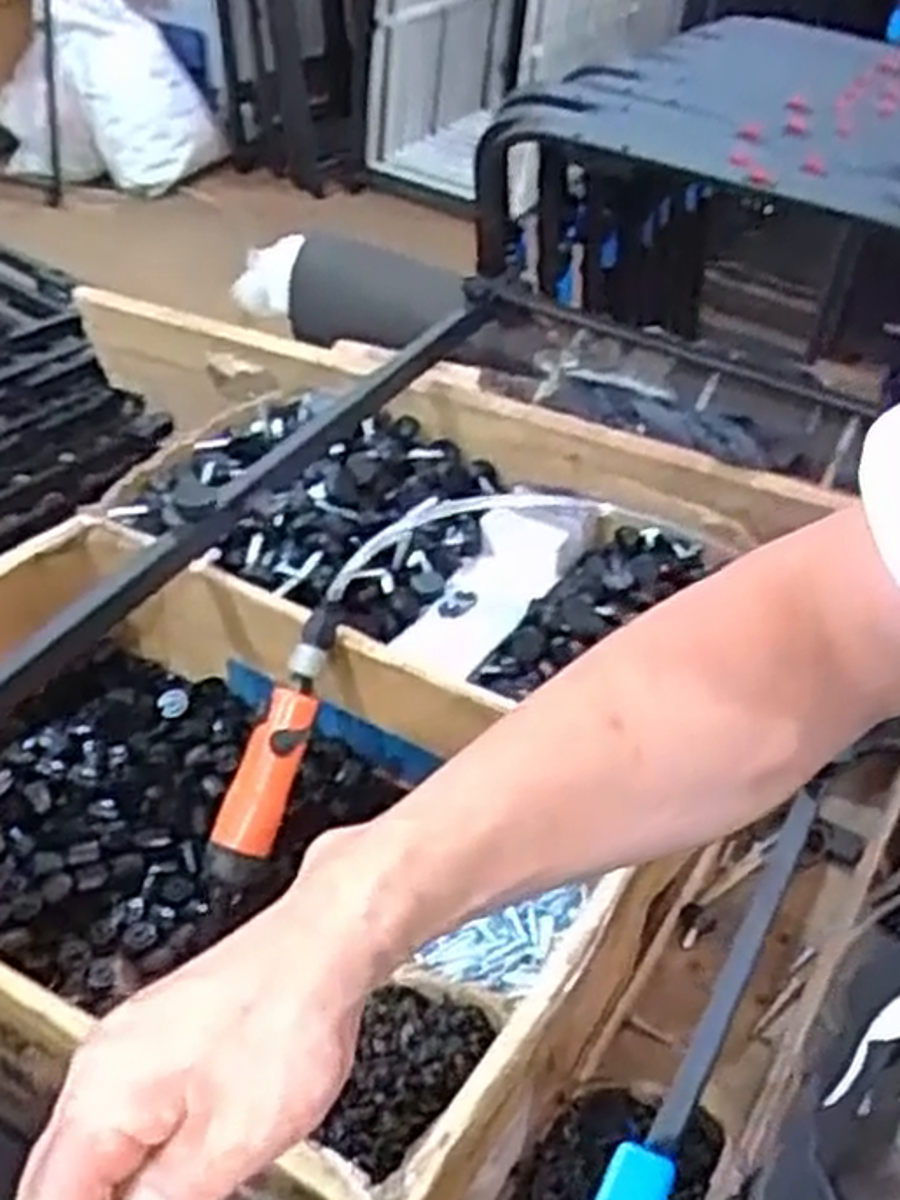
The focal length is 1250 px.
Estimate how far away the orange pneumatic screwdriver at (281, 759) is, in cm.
87.0
